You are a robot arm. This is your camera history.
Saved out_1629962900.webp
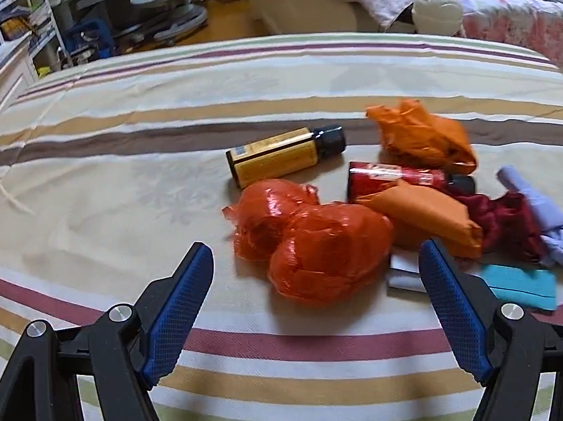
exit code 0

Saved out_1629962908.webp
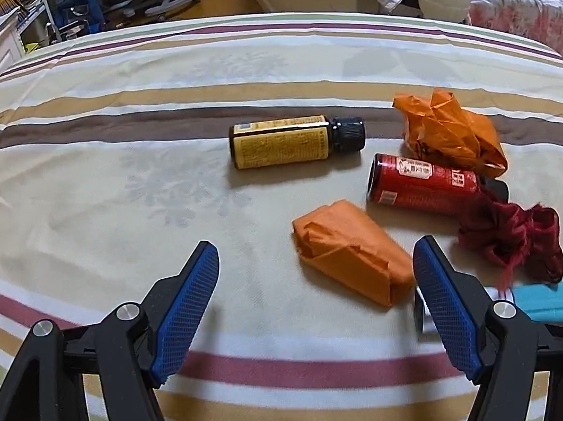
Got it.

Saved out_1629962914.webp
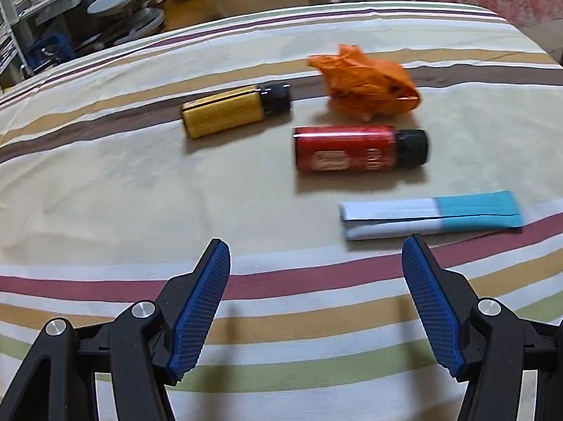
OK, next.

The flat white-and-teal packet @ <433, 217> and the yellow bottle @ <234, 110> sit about 13.1 cm from each other.
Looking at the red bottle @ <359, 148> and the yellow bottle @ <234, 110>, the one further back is the yellow bottle.
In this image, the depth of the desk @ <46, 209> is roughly 16.8 cm.
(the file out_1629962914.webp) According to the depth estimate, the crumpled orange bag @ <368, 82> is 17.8 cm from the camera.
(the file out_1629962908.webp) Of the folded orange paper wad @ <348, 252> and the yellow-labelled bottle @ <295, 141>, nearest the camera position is the folded orange paper wad.
